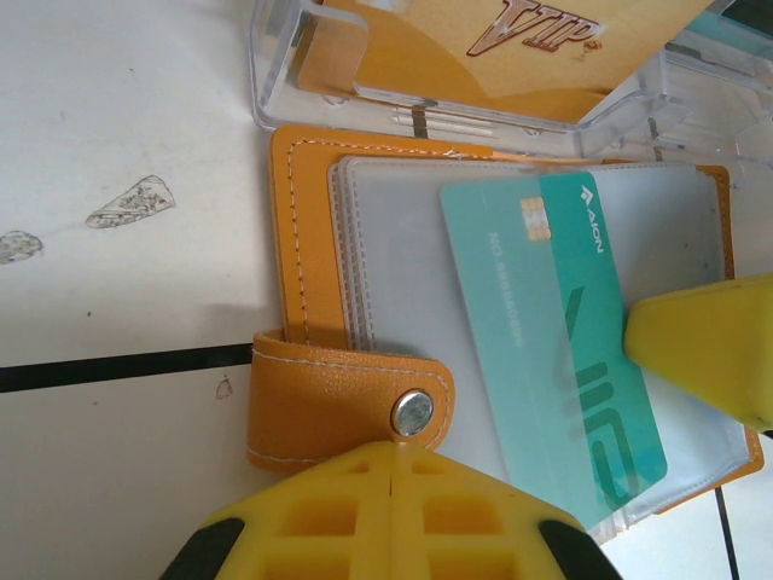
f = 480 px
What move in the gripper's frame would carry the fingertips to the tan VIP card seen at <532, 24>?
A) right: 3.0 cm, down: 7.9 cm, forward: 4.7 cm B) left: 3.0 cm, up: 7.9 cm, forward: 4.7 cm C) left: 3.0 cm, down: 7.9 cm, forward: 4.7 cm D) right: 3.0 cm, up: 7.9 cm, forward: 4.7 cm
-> D
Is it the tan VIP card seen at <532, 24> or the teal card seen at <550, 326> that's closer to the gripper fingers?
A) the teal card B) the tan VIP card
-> A
